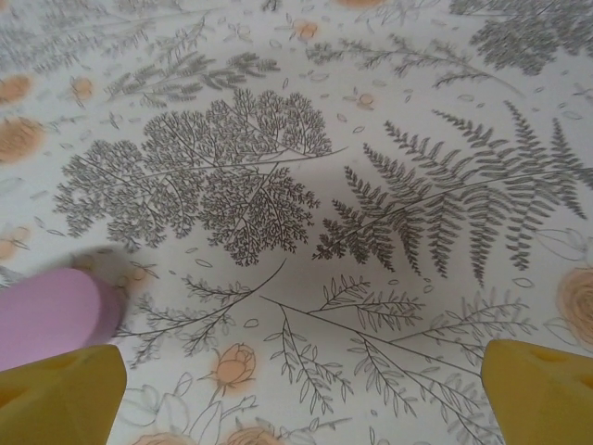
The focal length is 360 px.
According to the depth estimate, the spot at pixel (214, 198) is 7.7 inches from the camera.
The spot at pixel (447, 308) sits 6.8 inches from the camera.
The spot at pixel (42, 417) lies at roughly 2.6 inches from the camera.
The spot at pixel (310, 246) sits 7.3 inches from the camera.
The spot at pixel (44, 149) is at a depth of 8.2 inches.
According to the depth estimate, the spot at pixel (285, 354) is 6.6 inches from the camera.
